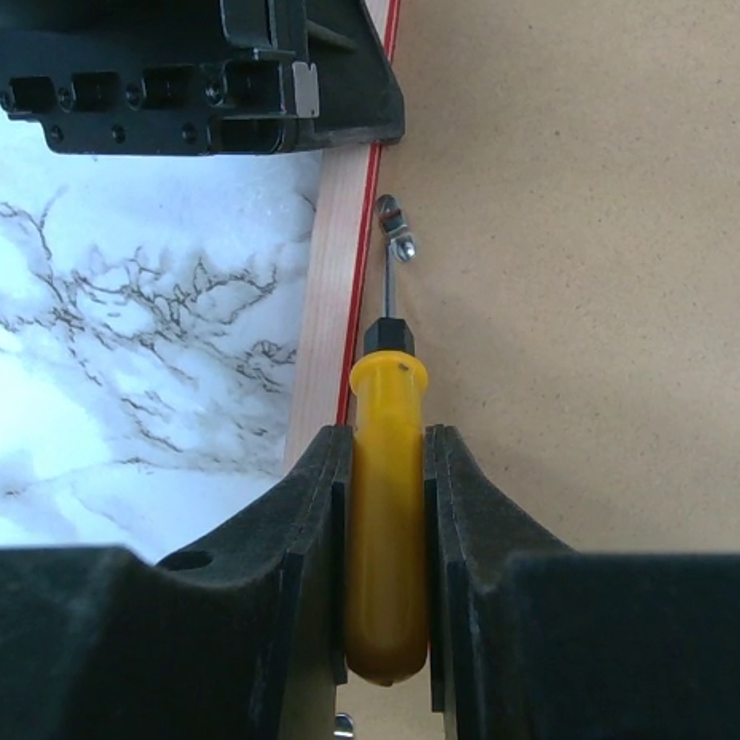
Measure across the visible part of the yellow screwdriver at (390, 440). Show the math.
Real span ≈ 1.4 cm
Edges: (353, 440), (423, 440)
Span in pixels = 423 - 353 = 70 px
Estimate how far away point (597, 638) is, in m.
0.031
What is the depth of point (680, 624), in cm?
3.2
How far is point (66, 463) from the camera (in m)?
0.232
